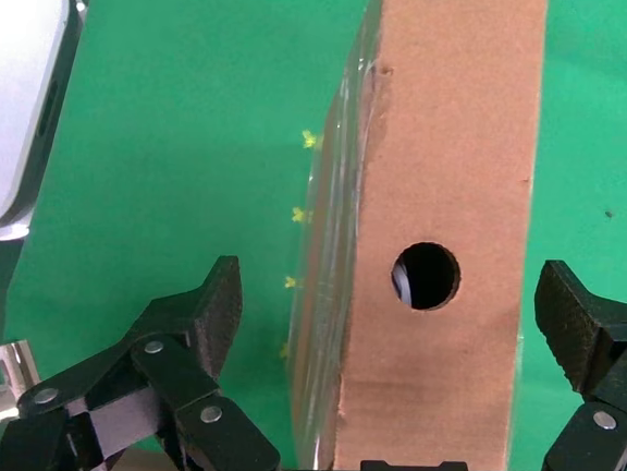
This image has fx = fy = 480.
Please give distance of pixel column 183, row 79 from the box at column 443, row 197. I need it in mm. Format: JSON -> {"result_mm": 265}
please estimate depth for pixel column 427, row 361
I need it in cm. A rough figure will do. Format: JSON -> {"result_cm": 13}
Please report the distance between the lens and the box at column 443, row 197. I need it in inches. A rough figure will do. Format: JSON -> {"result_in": 5}
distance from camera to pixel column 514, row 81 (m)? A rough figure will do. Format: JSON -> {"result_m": 0.13}
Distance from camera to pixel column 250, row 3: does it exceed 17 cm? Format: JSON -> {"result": true}
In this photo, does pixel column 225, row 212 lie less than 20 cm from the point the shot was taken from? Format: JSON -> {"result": false}
